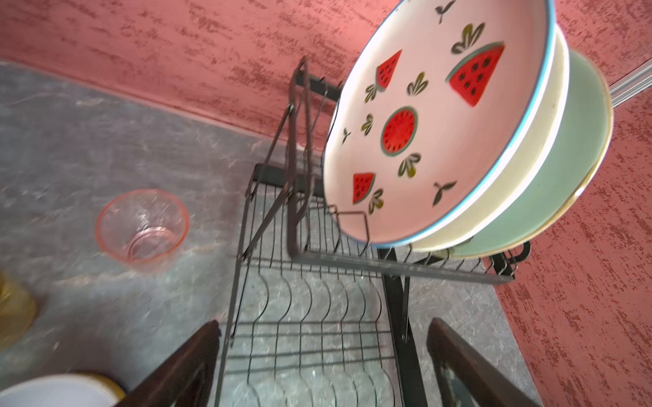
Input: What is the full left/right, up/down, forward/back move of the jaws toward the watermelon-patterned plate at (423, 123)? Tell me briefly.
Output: Approximately 7.6 cm to the right, 6.1 cm up and 11.4 cm forward.
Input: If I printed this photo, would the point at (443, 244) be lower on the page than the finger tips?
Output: No.
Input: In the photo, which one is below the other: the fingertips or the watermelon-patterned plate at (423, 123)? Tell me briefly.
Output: In the photo, the fingertips are below the watermelon-patterned plate at (423, 123).
